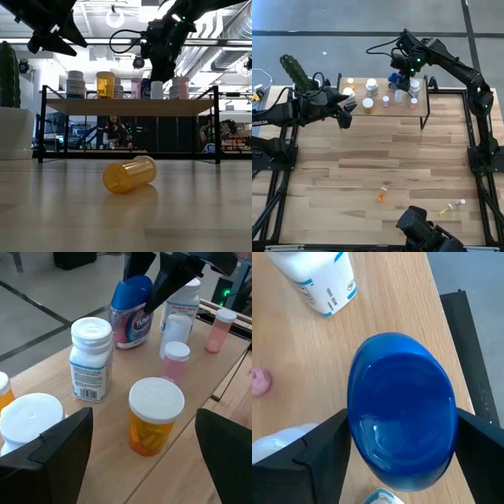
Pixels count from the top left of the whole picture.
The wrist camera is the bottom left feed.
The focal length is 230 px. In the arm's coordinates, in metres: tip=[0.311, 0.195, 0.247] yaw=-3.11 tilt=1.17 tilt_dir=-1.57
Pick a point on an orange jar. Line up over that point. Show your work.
Orange jar: at (155, 416)
Going straight down, the gripper lands at: (131, 503)
Error right in the image ≈ 0.014 m
Error up in the image ≈ 0.040 m
Image right, in the arm's axes = (cos(yaw), sin(yaw)) = (cos(-3.11), sin(-3.11)) = (-1.000, -0.032)
Image up, in the arm's axes = (-sin(yaw), cos(yaw)) = (0.032, -1.000)
Move = error right × image right + error up × image up = 0.014 × (-1.000, -0.032) + 0.040 × (0.032, -1.000) = (-0.013, -0.040) m
New position = tip + move = (0.311, 0.195) + (-0.013, -0.040) = (0.298, 0.155) m
Distance to move = √((-0.013)² + (-0.040)²) = 0.042 m
Lined up before moving (within 0.02 m)? 0.042 ≥ 0.02, so no
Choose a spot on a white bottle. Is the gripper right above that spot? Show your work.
White bottle: at (92, 357)
Going straight down, the gripper lands at: (131, 503)
Error right in the image ≈ -0.042 m
Error up in the image ≈ 0.109 m
Image right, in the arm's axes = (cos(yaw), sin(yaw)) = (cos(-3.11), sin(-3.11)) = (-1.000, -0.032)
Image up, in the arm's axes = (-sin(yaw), cos(yaw)) = (0.032, -1.000)
Move = error right × image right + error up × image up = -0.042 × (-1.000, -0.032) + 0.109 × (0.032, -1.000) = (0.045, -0.108) m
New position = tip + move = (0.311, 0.195) + (0.045, -0.108) = (0.356, 0.087) m
Distance to move = √(0.045² + (-0.108)²) = 0.117 m
Lined up (within 0.02 m)? 0.117 ≥ 0.02, so no
